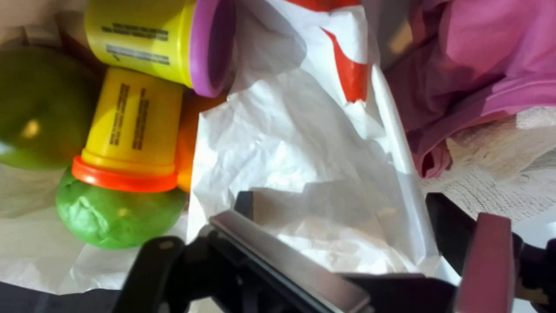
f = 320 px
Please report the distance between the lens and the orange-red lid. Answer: 0.152 meters.
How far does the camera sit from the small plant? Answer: The camera can't see the small plant from here.
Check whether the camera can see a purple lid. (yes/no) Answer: Yes.
